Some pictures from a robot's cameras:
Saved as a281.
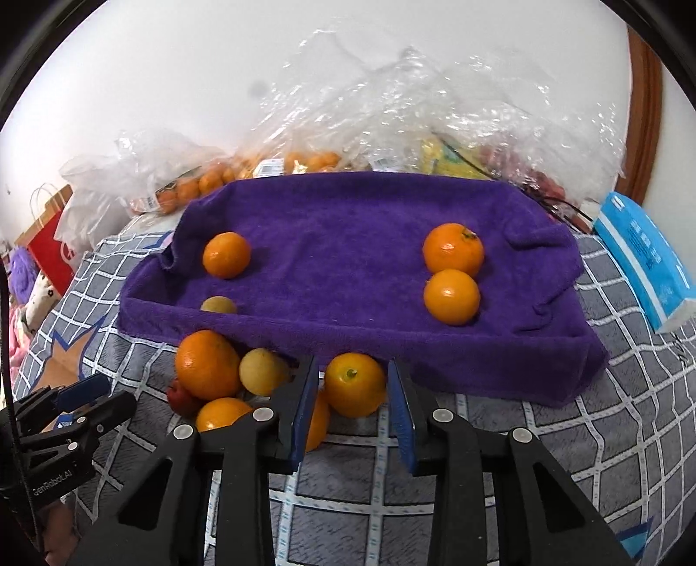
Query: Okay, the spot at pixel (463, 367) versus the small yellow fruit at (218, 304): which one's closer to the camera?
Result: The spot at pixel (463, 367)
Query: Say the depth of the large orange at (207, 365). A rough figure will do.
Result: 12 cm
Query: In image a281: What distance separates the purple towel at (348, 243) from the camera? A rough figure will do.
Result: 23 cm
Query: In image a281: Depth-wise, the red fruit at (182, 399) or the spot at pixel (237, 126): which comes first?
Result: The red fruit at (182, 399)
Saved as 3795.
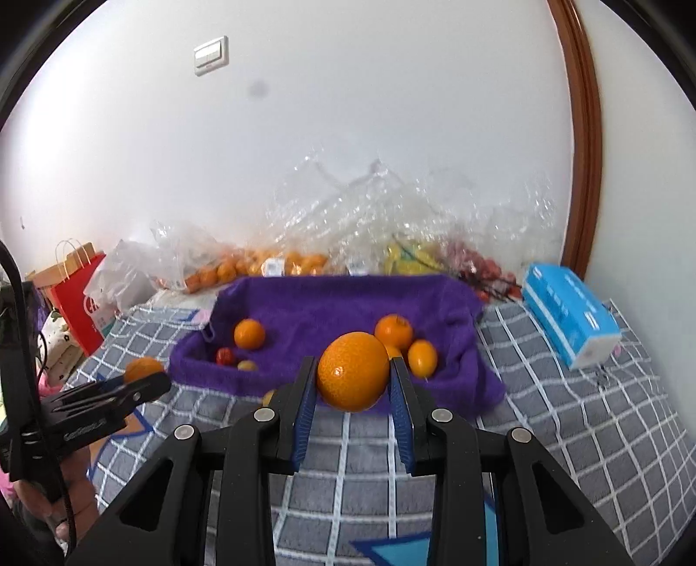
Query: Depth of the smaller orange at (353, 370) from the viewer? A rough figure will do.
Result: 10 cm
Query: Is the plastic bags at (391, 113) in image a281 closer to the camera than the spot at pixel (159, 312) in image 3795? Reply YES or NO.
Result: YES
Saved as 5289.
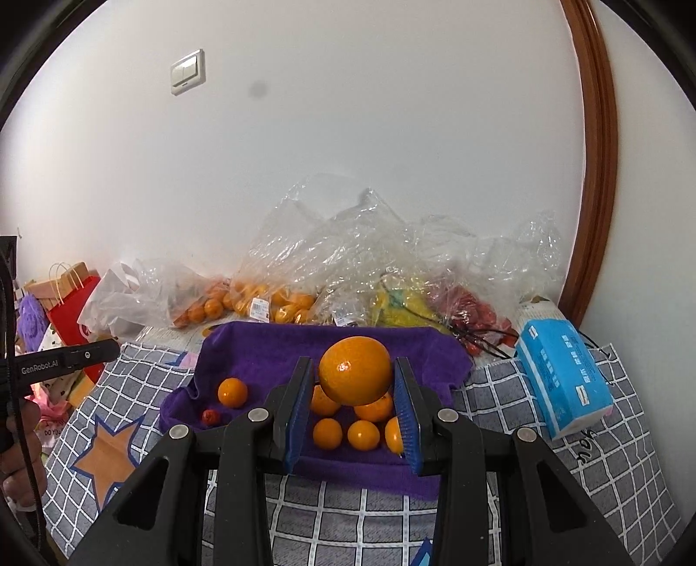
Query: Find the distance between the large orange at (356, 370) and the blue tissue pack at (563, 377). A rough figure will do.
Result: 27 cm
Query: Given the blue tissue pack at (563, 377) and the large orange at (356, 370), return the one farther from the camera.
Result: The blue tissue pack
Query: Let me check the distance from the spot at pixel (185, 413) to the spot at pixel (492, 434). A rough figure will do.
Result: 35 cm
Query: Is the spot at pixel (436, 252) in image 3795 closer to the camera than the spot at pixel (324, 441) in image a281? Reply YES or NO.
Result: NO
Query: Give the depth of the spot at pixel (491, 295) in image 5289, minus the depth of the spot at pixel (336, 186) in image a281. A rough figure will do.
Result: 13 cm
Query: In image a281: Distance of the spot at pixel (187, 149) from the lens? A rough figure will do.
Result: 29 cm
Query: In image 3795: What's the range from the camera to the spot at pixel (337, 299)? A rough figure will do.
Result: 41 cm
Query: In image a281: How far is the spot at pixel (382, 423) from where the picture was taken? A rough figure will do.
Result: 13 cm
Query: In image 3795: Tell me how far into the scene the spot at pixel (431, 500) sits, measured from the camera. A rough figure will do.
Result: 16 cm
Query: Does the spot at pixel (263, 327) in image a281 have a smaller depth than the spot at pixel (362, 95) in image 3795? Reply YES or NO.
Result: YES
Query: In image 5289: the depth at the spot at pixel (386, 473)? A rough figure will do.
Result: 21 cm
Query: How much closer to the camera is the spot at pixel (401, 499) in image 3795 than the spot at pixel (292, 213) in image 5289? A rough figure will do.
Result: 22 cm
